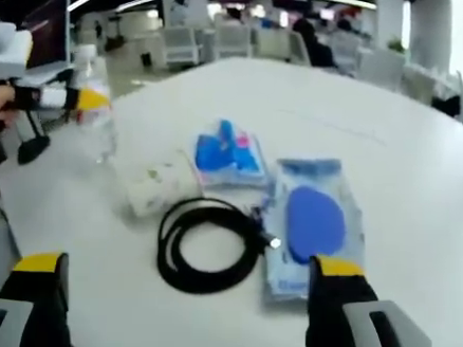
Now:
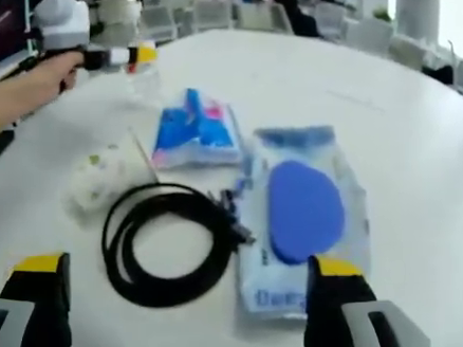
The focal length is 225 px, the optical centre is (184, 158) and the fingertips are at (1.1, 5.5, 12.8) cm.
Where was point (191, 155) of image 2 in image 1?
[226, 177]
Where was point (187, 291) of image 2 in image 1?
[224, 281]
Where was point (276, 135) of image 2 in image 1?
[293, 165]
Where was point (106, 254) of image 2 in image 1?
[159, 252]
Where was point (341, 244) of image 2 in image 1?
[342, 252]
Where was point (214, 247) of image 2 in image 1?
[246, 250]
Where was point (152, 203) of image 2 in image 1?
[195, 213]
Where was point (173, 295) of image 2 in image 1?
[213, 285]
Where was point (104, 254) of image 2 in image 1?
[158, 252]
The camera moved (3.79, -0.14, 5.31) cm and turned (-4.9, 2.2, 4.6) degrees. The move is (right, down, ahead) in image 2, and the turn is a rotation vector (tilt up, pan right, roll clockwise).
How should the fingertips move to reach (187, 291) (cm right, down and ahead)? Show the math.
Same point in image 1: (224, 281)
Lens distortion: large, but it mostly cancels out here
Without the rotation = (224, 281) rotated by (4.9, -2.2, -4.6) degrees = (222, 253)
Disparity in y = 253 - 291 = -38 px
Pixels from centre = 253 - 158 = 95 px
Depth = (focal length * move down - pixels from centre * move ahead) / disparity = (225 * (-0.14) - 95 * 5.31) / (-38) = (-31.5 - 504.45) / (-38) = -535.95 / (-38) = 14.1 cm
Right of the camera: about 0.2 cm
Down from the camera: about 9.6 cm
From the fingertips = (right, down, depth) - fingertips = (0.2, 9.6, 14.1) - (1.1, 5.5, 12.8) = (-0.9, 4.1, 1.3) cm
Would the fingertips close on that exact spot? no
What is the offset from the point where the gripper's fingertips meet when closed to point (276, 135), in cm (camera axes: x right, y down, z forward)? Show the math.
Same point in image 1: (293, 165)
Lens distortion: too large to triangulate
Depth: about 24.7 cm
Right of the camera: about 10.8 cm
Down from the camera: about -2.6 cm
From the fingertips = (right, down, depth) - fingertips = (10.8, -2.6, 24.7) - (1.1, 5.5, 12.8) = (9.7, -8.1, 11.9) cm
Would the fingertips close on that exact spot? no
